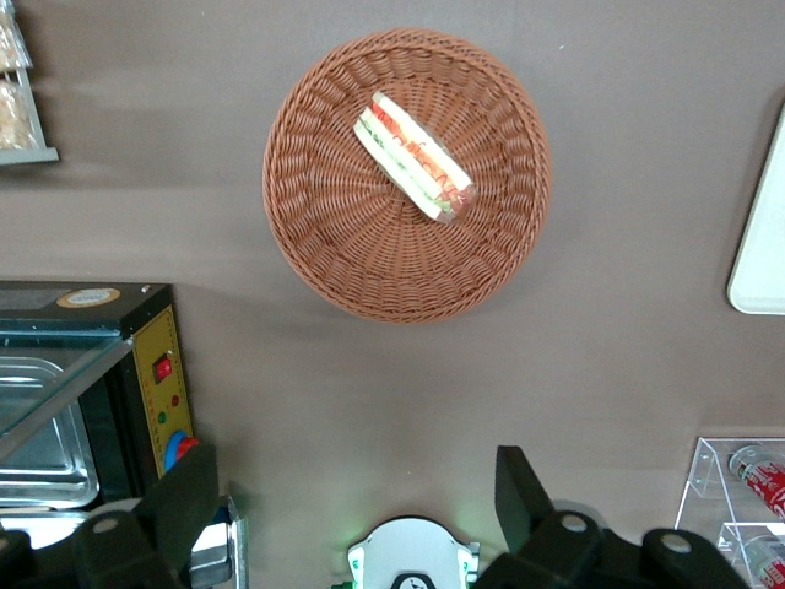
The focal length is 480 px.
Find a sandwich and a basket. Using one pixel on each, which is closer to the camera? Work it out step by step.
Sandwich: at (415, 156), depth ≈ 43.3 cm
Basket: at (321, 233), depth ≈ 54.4 cm
Depths: 43.3 < 54.4
Closer: sandwich
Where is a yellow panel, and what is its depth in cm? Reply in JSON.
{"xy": [157, 381], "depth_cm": 53.4}
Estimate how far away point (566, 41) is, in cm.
48.4
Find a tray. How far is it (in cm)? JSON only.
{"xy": [763, 239], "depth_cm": 55.3}
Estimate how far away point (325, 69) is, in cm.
44.3
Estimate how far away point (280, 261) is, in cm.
56.8
